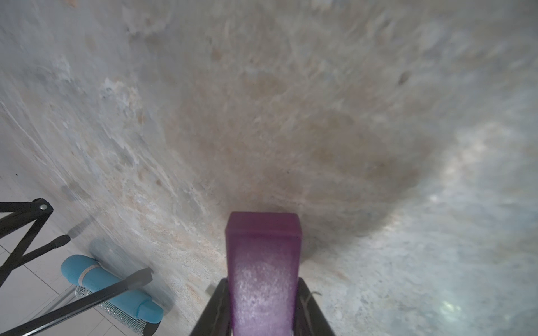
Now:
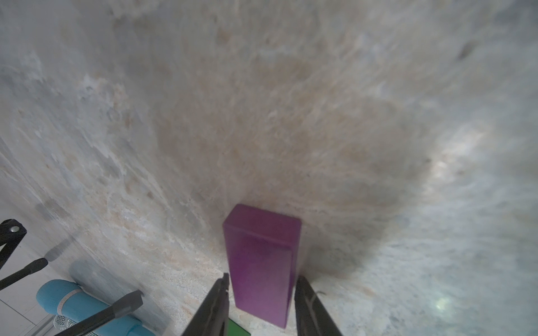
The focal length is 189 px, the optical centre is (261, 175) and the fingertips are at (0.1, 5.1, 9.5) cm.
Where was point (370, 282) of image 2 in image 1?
[342, 267]
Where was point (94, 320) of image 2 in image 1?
[108, 291]
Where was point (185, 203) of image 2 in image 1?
[188, 191]
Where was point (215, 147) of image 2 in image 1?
[212, 144]
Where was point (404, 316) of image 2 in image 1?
[372, 299]
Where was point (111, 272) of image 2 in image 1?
[125, 250]
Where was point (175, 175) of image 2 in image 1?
[179, 166]
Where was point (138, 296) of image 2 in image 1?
[148, 273]
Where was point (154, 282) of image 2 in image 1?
[162, 260]
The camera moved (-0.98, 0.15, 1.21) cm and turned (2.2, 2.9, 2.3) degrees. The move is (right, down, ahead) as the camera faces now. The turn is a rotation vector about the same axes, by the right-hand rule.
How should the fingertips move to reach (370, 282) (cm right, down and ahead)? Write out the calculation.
Match in image 1: (342, 267)
Lens distortion: small
With the camera's turn undone = (342, 267) rotated by (-2.2, -2.9, -2.3) degrees = (336, 271)
Parallax in x = 336 - 370 = -34 px
Pixels from centre = 336 - 261 = 75 px
Depth = (focal length * move right - pixels from centre * move ahead) / parallax = (189 * (-0.98) - 75 * 1.21) / (-34) = (-185.22 - 90.75) / (-34) = -275.97 / (-34) = 8.1 cm
Right of the camera ~ 4.7 cm
Down from the camera ~ 4.3 cm
From the fingertips = (right, down, depth) - fingertips = (4.7, 4.3, 8.1) - (0.1, 5.1, 9.5) = (4.6, -0.8, -1.4) cm
Would the fingertips close on that exact spot? maybe
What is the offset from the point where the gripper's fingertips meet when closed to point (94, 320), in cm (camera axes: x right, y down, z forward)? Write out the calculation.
Match in image 1: (108, 291)
Lens distortion: small
With the camera's turn undone = (108, 291) rotated by (-2.2, -2.9, -2.3) degrees = (92, 313)
Parallax in y = 313 - 320 = -7 px, too small to triangulate
Estimated depth ~ 18.5 cm
Right of the camera ~ -16.4 cm
Down from the camera ~ 13.2 cm
From the fingertips = (right, down, depth) - fingertips = (-16.4, 13.2, 18.5) - (0.1, 5.1, 9.5) = (-16.5, 8.1, 9.0) cm
Would the fingertips close on that exact spot? no
